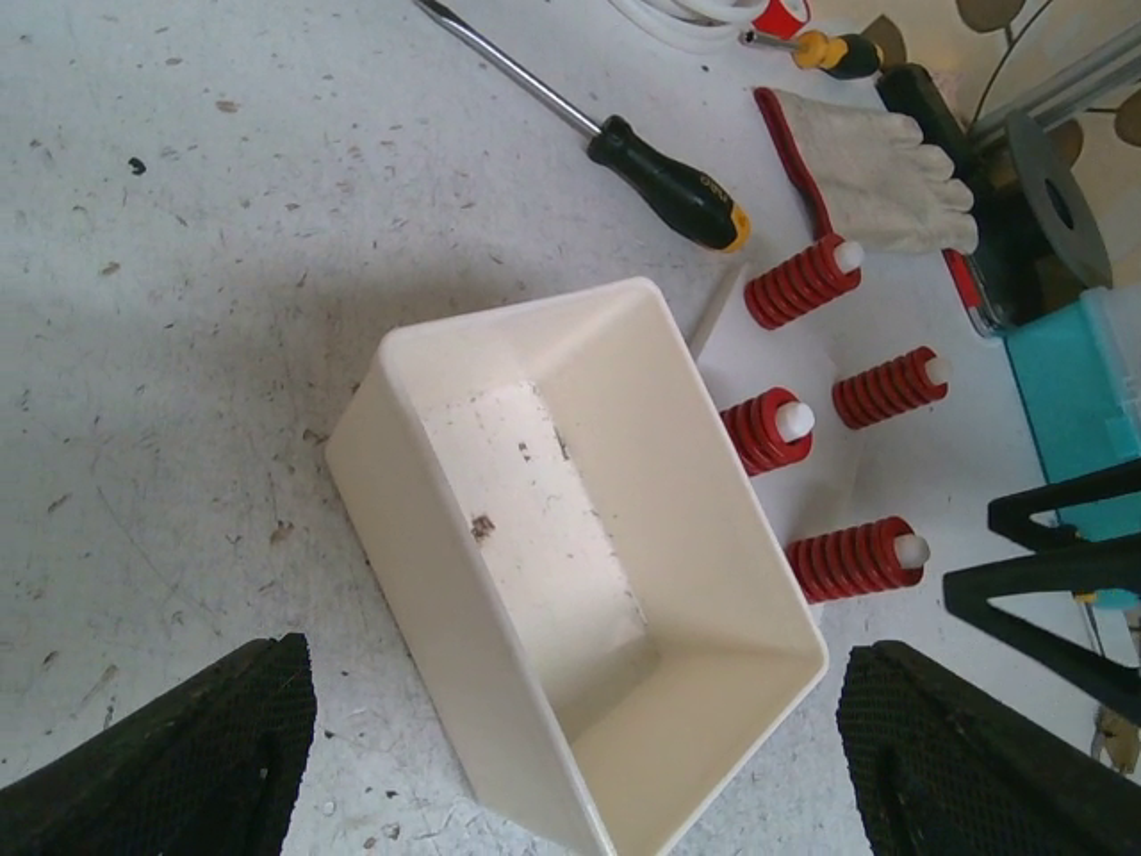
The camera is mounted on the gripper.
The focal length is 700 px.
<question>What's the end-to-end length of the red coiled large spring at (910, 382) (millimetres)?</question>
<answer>65 millimetres</answer>
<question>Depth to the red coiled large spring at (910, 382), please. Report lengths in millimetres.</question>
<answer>365 millimetres</answer>
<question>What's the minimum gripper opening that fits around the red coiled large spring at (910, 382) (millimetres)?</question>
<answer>29 millimetres</answer>
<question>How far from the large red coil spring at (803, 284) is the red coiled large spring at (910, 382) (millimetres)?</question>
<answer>78 millimetres</answer>
